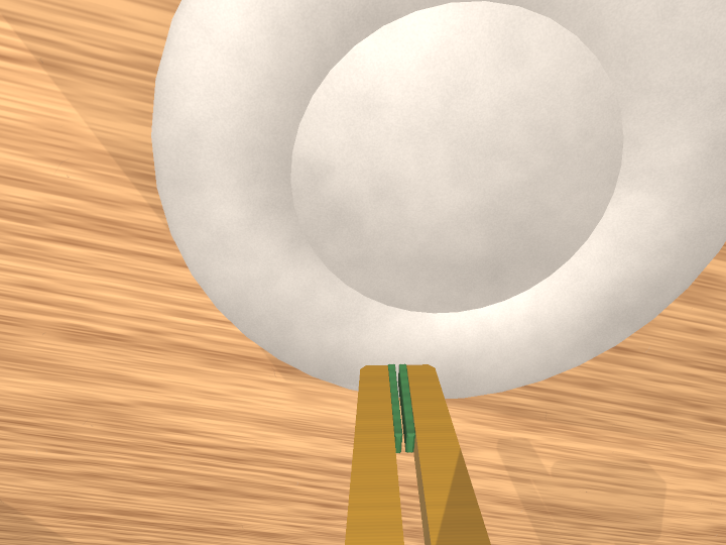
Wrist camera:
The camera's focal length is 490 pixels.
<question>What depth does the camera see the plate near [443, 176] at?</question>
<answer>7.7 inches</answer>
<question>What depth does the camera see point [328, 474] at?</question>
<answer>12.5 inches</answer>
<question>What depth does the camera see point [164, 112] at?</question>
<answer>6.7 inches</answer>
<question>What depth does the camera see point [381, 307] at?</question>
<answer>9.2 inches</answer>
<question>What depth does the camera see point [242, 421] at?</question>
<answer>11.2 inches</answer>
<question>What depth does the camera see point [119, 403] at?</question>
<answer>10.8 inches</answer>
